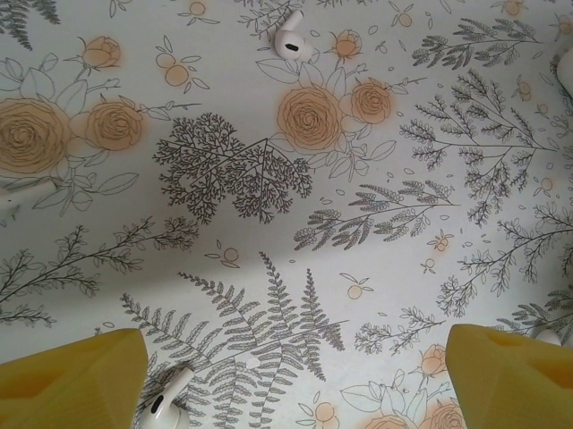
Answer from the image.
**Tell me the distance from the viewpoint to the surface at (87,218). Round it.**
17 centimetres

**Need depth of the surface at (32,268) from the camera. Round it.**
16 centimetres

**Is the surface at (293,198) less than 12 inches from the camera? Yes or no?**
yes

